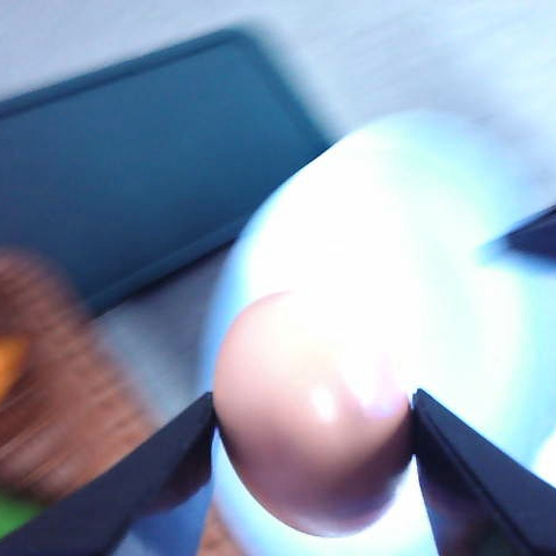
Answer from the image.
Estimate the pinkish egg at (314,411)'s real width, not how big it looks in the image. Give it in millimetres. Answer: About 39 millimetres.
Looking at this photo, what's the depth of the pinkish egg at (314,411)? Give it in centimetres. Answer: About 10.4 centimetres.
